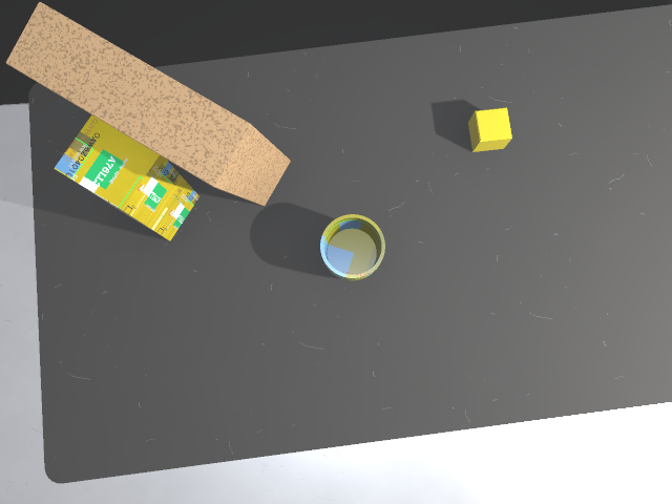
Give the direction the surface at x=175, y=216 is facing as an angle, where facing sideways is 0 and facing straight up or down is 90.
About 0 degrees
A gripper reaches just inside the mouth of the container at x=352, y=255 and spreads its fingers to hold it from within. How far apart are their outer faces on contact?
About 0.045 meters
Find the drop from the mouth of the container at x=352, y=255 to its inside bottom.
About 0.032 meters
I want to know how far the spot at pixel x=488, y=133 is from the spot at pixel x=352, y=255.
About 0.149 meters
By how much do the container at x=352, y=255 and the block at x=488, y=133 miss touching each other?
About 0.112 meters
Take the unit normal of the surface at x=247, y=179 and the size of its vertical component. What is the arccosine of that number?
About 90 degrees
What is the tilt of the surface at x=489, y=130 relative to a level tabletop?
About 0 degrees
